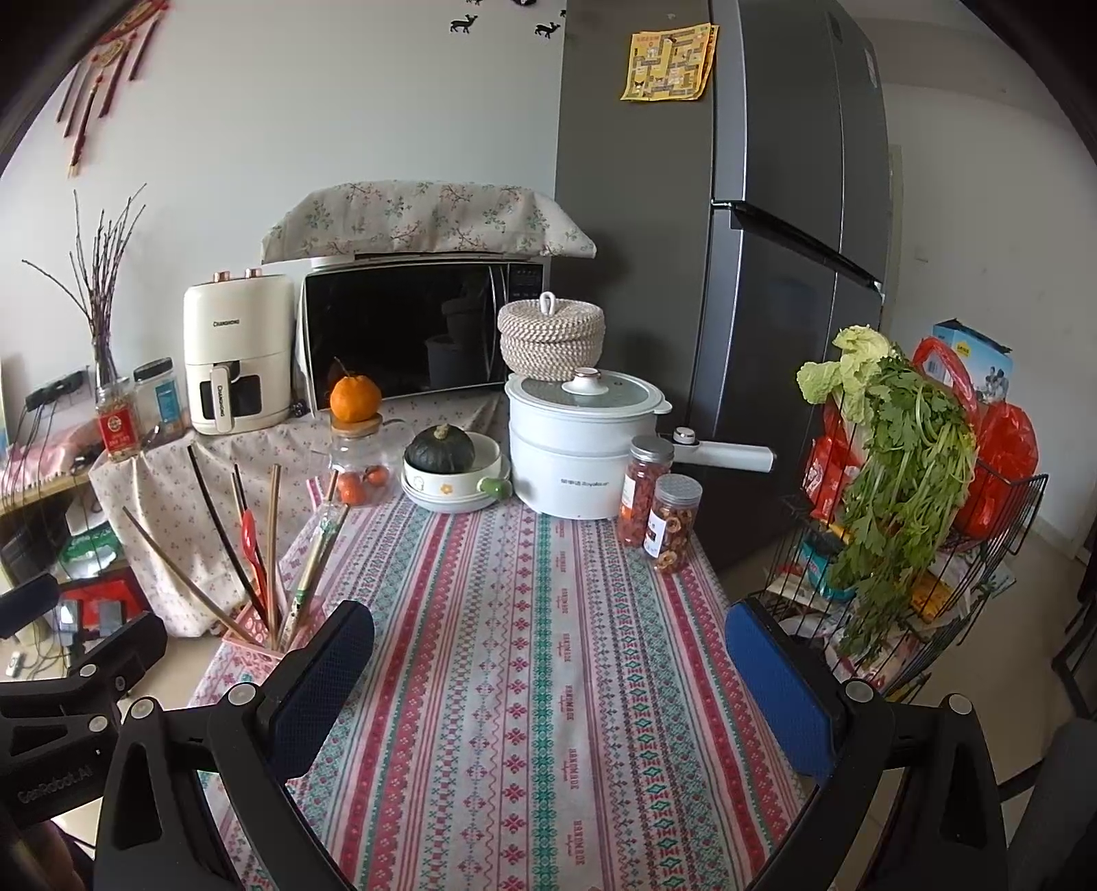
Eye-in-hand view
### After turning the printed photo 180 degrees, which side of the dark squash is the red jar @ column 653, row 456 on, left or right?
(1) right (2) left
(2) left

### Nudge the dark squash a little leftward in the picture: are the red jar and the dark squash then further apart or closer together?
(1) closer together (2) further apart
(2) further apart

